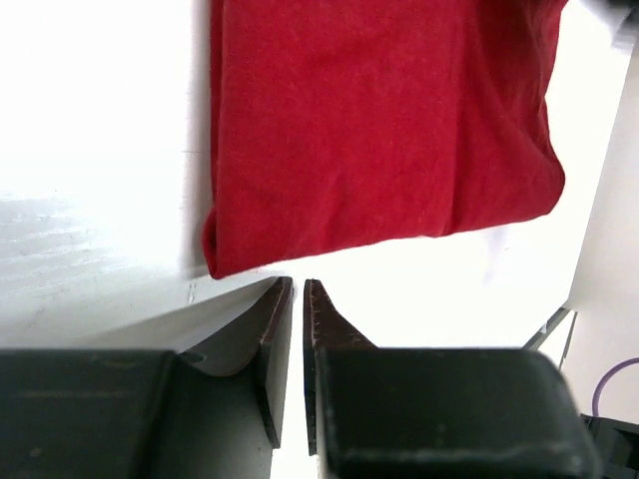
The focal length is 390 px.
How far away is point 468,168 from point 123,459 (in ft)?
0.711

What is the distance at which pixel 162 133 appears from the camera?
102mm

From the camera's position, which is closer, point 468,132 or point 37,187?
point 37,187

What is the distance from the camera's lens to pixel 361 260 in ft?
0.597

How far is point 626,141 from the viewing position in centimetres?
56.0

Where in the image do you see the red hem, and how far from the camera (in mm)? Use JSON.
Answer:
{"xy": [378, 130], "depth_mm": 156}

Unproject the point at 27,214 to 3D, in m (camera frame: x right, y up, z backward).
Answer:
(-0.063, 0.006, -0.086)

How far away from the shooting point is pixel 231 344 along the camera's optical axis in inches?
3.29

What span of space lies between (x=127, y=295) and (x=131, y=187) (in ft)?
0.098

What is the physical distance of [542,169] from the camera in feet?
0.836

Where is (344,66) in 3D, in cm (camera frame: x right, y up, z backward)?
(1.1, 6.2, -13.6)

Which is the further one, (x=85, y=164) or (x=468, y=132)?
(x=468, y=132)

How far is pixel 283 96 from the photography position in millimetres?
120

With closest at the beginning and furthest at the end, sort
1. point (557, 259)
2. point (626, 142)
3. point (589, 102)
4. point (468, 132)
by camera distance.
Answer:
point (468, 132) → point (589, 102) → point (557, 259) → point (626, 142)

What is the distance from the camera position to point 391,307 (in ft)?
0.700

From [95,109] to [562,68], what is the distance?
35.7 cm

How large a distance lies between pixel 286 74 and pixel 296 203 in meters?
0.040

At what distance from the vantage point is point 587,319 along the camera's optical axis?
665mm
